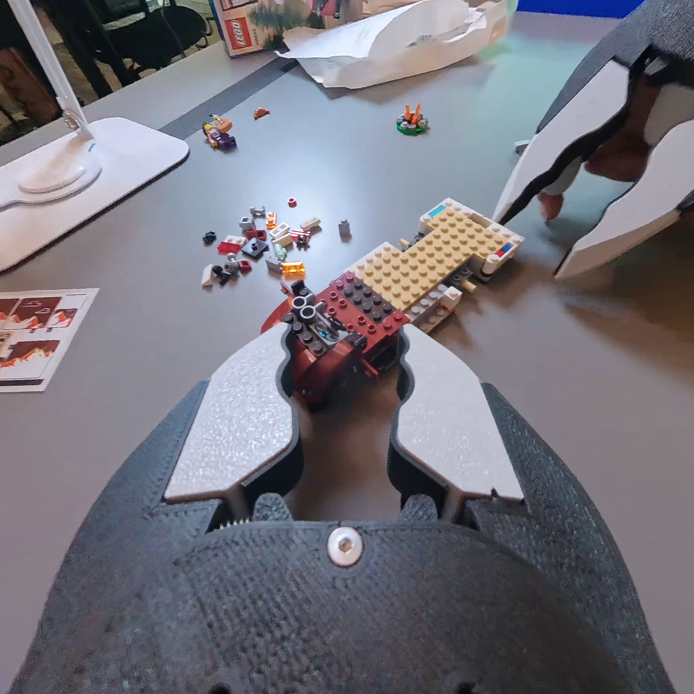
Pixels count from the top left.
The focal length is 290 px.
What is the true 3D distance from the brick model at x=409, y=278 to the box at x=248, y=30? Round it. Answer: The actual distance between the brick model at x=409, y=278 and the box at x=248, y=30 is close to 52 centimetres.
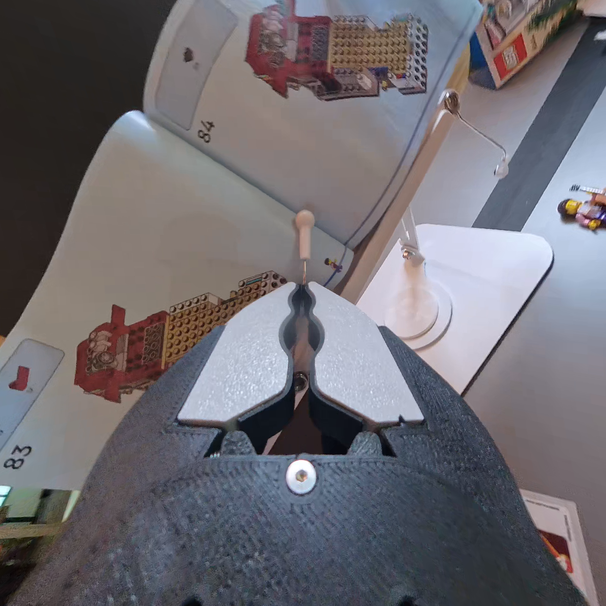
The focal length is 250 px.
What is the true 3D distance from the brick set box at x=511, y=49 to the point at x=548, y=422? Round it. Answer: The actual distance between the brick set box at x=511, y=49 and the point at x=548, y=422 is close to 42 centimetres.
